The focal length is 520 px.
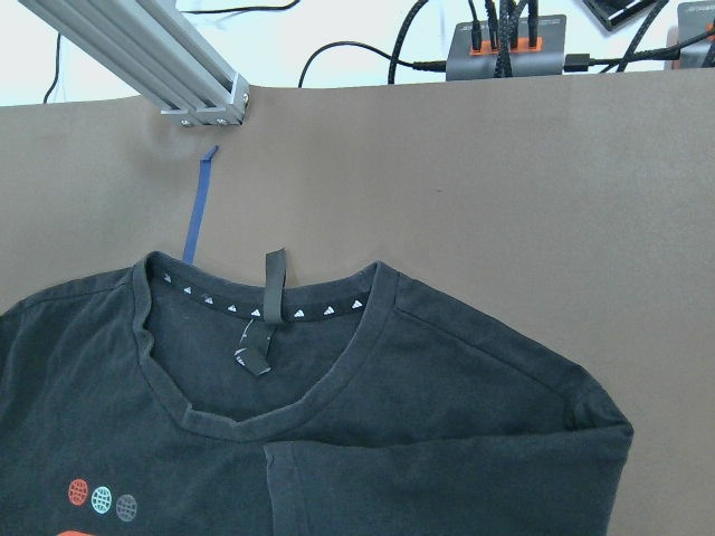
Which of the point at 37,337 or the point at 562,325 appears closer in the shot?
the point at 562,325

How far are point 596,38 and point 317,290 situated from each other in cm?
31.4

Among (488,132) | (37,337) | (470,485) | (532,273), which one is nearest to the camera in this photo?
(470,485)

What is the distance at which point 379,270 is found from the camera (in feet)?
1.062

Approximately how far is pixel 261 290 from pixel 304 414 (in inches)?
3.55

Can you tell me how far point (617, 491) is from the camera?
10.61 inches

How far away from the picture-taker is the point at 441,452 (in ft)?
0.953

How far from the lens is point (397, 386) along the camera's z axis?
31.4 centimetres

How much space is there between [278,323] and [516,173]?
181 millimetres

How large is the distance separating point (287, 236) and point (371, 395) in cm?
12.8

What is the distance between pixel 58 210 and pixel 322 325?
0.900ft

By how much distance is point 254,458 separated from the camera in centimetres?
33.3

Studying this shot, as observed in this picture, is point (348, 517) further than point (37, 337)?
No

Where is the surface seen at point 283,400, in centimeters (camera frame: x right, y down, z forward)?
(-4.9, 8.7, 33.7)

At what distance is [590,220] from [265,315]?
0.213m

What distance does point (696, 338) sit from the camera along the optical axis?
0.901 ft

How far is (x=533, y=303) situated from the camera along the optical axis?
30.6cm

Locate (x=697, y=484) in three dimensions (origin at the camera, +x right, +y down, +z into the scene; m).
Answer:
(0.171, 0.110, 0.259)

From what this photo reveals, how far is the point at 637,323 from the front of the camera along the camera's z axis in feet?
0.938

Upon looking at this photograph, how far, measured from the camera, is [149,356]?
1.219ft

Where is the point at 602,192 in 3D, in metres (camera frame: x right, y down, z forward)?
(0.145, -0.044, 0.308)

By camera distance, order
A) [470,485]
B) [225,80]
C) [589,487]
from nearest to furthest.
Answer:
[589,487], [470,485], [225,80]

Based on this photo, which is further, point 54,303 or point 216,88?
point 54,303
